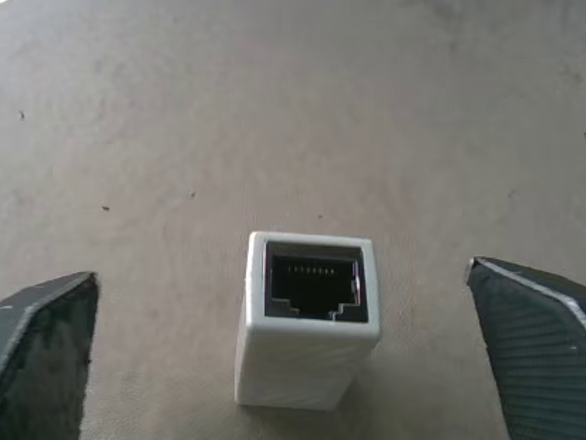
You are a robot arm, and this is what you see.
Q: Say the depth of the white coupler seen at column 307, row 321.
A: about 83 mm
Q: Nearer to camera: the point at column 14, row 362, or the point at column 191, row 175?
A: the point at column 14, row 362
Q: How much farther into the scene does the point at column 475, row 326 lie than the point at column 475, row 279?
A: about 20 mm
Q: Does the camera see the point at column 61, row 261 at a greater distance than the point at column 243, row 188? True or false?
A: false
Q: Estimate depth: the point at column 269, row 345.
A: about 86 mm
